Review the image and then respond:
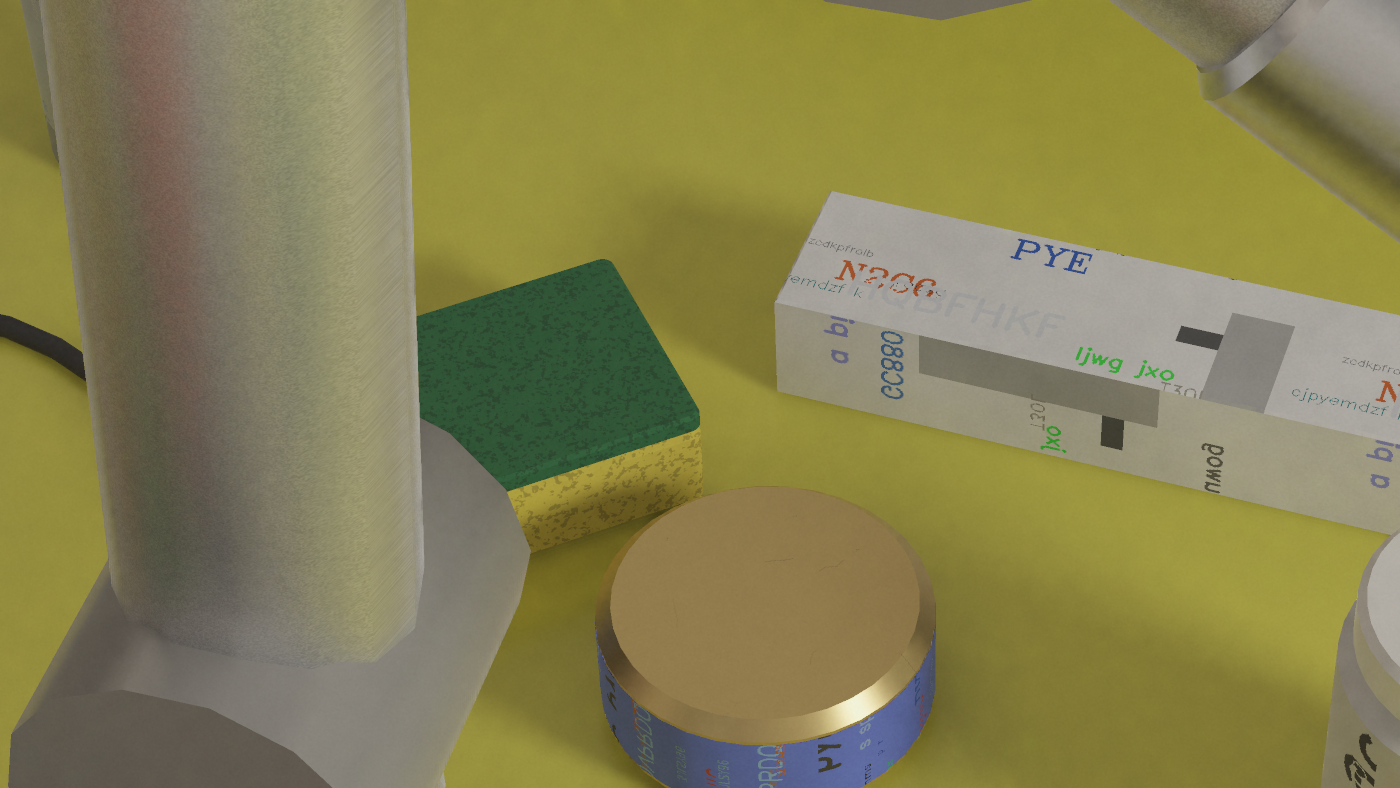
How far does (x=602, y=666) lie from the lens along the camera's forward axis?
958 millimetres

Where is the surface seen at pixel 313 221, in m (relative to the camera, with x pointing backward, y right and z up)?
(-0.657, -0.066, 0.029)

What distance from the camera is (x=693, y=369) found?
1.065 m

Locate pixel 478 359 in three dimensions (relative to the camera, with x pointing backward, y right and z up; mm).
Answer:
(-1024, -59, 9)

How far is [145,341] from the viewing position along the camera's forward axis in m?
0.677

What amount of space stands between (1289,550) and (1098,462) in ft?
0.187

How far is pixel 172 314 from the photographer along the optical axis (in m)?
0.669

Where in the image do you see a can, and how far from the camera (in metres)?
(766, 643), 0.948 metres

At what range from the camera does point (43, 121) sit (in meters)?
1.148

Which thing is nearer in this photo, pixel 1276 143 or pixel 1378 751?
pixel 1276 143

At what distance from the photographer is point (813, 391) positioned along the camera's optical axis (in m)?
1.052

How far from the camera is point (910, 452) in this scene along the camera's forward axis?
3.412 feet

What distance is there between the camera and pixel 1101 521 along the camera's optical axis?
3.346 feet

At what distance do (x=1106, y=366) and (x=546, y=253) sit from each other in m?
0.178

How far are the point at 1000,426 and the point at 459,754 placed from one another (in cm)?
17.5

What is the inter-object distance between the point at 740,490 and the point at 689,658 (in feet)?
0.188

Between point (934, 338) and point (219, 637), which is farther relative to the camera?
point (934, 338)

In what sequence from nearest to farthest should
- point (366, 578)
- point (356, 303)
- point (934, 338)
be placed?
1. point (356, 303)
2. point (366, 578)
3. point (934, 338)
